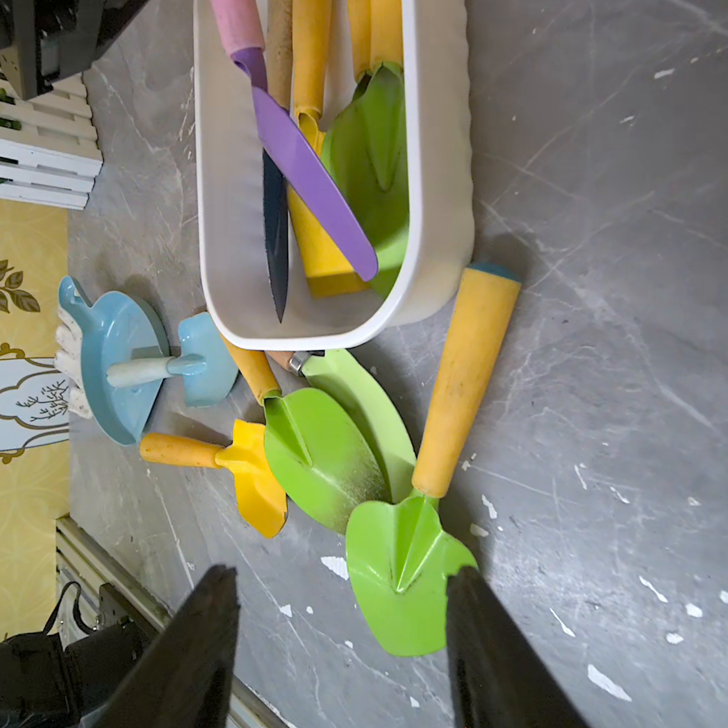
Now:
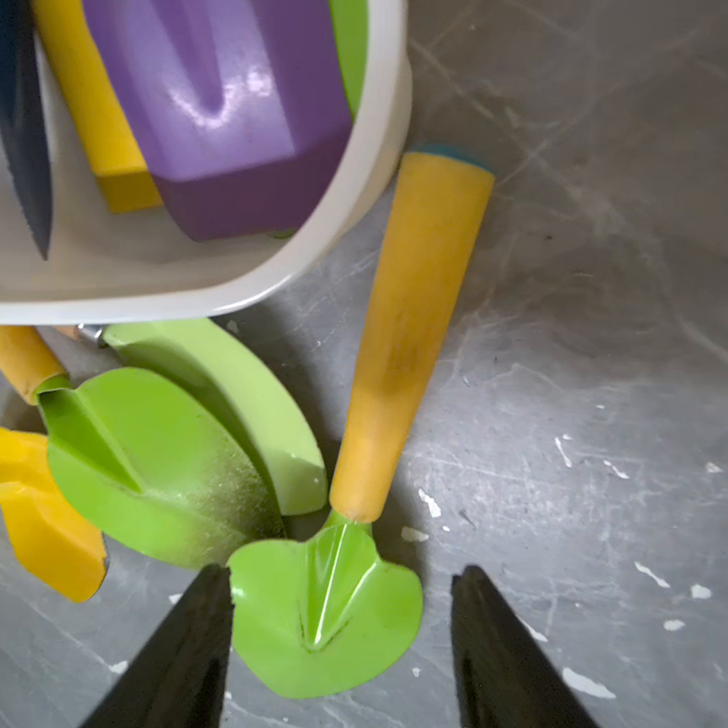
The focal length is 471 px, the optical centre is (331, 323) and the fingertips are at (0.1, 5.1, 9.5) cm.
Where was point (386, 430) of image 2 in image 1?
[445, 436]
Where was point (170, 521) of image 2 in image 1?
[324, 491]
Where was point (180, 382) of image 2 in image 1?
[339, 402]
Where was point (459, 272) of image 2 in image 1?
[495, 339]
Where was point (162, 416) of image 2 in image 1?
[326, 420]
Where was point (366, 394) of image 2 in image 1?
[434, 412]
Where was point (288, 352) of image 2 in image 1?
[404, 389]
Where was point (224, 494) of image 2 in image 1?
[356, 478]
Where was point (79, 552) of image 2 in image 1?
[272, 509]
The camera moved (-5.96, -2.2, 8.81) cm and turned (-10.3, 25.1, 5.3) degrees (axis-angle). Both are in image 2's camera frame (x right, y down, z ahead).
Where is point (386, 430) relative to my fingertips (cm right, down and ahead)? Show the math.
In image 1: (445, 436)
Lens distortion: small
Corrected for the turn = (445, 436) rotated by (10.3, -25.1, -5.3) degrees = (241, 346)
Shift in x = 241 - 386 = -145 px
Pixels from centre = 241 - 331 = -90 px
Depth = (focal length * move right - pixels from centre * move ahead) / shift = (471 * (-5.96) - (-90) * 8.81) / (-145) = (-2807.16 - (-792.9)) / (-145) = -2014.26 / (-145) = 13.9 cm
Right of the camera ≈ 1.6 cm
Down from the camera ≈ 3.0 cm
From the fingertips = (right, down, depth) - fingertips = (1.6, 3.0, 13.9) - (0.1, 5.1, 9.5) = (1.5, -2.1, 4.4) cm
If I closed now, would that point be between the fingertips? no
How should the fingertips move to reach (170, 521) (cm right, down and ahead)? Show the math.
In image 1: (324, 491)
Lens distortion: small
Corrected for the turn = (324, 491) rotated by (10.3, -25.1, -5.3) degrees = (121, 421)
Shift in y = 421 - 521 = -100 px
Pixels from centre = 421 - 323 = 98 px
Depth = (focal length * move down - pixels from centre * move ahead) / shift = (471 * (-2.2) - 98 * 8.81) / (-100) = (-1036.2 - 863.38) / (-100) = -1899.58 / (-100) = 19.0 cm
Right of the camera ≈ -6.5 cm
Down from the camera ≈ 7.5 cm
From the fingertips = (right, down, depth) - fingertips = (-6.5, 7.5, 19.0) - (0.1, 5.1, 9.5) = (-6.6, 2.4, 9.5) cm
If I closed now, would that point be between the fingertips? no
